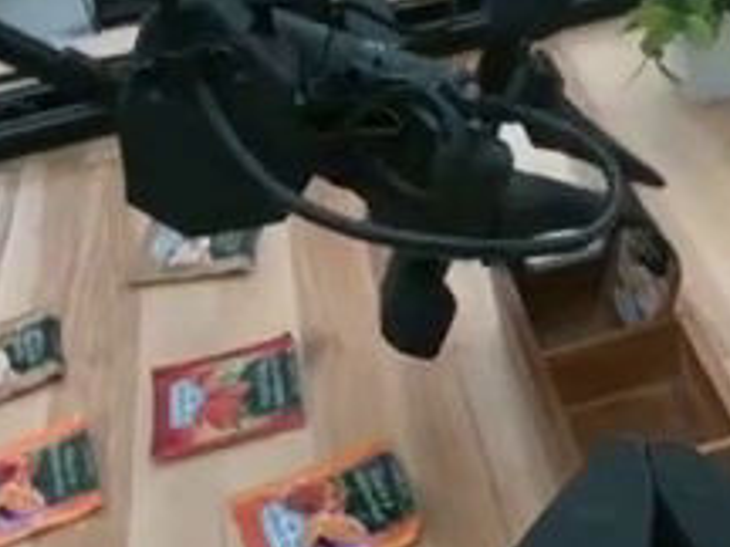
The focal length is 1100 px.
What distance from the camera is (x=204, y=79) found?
0.359 meters

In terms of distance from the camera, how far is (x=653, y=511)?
0.086 metres

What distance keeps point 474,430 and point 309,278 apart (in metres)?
0.162

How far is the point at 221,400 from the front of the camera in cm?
56.4

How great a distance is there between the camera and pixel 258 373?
57.4 centimetres

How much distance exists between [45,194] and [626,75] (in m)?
0.398

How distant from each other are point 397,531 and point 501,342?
125 millimetres

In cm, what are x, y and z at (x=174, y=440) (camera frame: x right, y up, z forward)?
(-9.0, -8.1, 55.0)

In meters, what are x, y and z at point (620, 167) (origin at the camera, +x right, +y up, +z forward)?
(0.110, 0.046, 0.461)

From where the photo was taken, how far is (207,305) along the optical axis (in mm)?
632

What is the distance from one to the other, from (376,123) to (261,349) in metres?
0.200

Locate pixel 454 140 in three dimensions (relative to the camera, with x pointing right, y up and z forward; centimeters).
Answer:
(3.3, 4.7, 38.9)

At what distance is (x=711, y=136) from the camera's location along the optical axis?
0.659 m

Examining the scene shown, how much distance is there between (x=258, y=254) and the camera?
0.660m

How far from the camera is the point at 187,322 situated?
0.625 metres

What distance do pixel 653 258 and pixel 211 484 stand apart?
0.751 ft

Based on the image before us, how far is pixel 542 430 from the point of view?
49.8cm
